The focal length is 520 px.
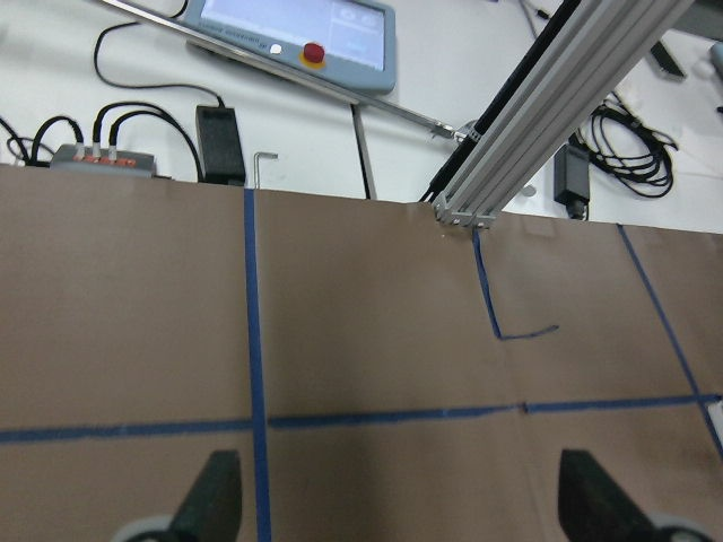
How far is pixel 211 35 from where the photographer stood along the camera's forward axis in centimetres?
64.3

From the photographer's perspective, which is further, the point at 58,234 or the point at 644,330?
the point at 644,330

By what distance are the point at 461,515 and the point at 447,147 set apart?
20.24 inches

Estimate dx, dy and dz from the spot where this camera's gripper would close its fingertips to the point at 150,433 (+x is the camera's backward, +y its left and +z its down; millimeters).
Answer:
(-225, 170, 60)

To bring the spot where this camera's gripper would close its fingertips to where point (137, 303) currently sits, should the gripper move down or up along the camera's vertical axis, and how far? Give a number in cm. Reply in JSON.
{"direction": "up", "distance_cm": 3.3}

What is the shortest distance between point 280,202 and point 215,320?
14.3cm

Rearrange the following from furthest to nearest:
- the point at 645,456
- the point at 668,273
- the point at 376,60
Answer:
1. the point at 376,60
2. the point at 668,273
3. the point at 645,456

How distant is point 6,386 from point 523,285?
482 mm

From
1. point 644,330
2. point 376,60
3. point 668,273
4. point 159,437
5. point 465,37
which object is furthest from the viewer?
point 465,37

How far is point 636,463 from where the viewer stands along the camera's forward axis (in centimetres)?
51.5

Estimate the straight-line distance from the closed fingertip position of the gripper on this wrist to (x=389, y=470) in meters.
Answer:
0.290

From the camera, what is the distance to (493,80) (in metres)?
0.900

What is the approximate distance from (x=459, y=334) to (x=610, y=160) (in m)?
0.545

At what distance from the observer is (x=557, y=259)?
61.7 centimetres

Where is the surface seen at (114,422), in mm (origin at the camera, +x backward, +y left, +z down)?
(-381, 182, 109)

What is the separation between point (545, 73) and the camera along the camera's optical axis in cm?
41.9

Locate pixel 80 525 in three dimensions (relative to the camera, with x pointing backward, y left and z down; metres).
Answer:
(-0.345, 0.187, 0.167)

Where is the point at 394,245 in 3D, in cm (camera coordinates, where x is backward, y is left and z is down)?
(-54.5, -3.2, -2.9)

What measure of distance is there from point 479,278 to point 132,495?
1.240ft

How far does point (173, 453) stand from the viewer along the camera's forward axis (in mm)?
384

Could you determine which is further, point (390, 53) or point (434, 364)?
point (390, 53)

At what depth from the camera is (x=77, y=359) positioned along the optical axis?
39.3 cm

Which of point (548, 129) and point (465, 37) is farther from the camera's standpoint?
point (465, 37)

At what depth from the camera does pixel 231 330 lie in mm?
443

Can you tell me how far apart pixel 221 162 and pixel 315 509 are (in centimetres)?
37.3

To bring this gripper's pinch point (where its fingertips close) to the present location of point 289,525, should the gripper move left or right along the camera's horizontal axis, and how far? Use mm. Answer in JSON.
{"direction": "left", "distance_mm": 67}

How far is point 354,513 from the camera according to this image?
40.5cm
